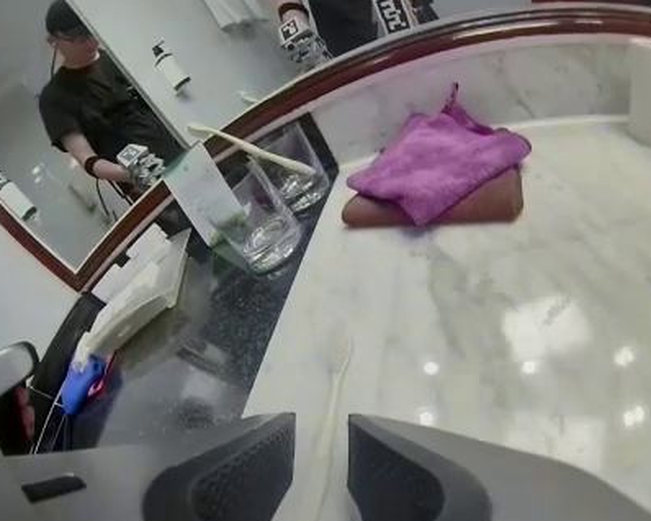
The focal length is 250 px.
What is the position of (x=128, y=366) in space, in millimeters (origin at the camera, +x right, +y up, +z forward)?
(-295, -149, 287)

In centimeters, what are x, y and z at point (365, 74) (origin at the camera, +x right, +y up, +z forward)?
(4.6, 21.9, 25.7)

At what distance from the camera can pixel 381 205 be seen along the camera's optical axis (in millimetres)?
218

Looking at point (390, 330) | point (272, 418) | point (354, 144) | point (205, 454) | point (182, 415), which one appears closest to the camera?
point (205, 454)

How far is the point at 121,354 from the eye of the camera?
0.321 meters

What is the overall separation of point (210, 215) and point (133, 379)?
24.9 centimetres

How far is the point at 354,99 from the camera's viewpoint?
285 millimetres

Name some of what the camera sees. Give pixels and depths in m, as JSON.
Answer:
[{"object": "white toothbrush", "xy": [327, 438], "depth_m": 0.121}]

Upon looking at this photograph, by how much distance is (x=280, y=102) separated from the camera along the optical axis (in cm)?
30.9

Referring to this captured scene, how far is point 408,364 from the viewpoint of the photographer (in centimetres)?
13.3

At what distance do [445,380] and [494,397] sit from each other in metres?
0.027

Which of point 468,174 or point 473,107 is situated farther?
point 473,107

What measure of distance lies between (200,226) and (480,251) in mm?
399

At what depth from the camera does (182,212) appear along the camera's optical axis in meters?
0.436

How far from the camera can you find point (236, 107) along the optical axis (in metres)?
0.925

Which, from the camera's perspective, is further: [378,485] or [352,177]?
[352,177]

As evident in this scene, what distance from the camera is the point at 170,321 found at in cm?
30.4

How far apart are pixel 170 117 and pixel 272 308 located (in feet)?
2.613
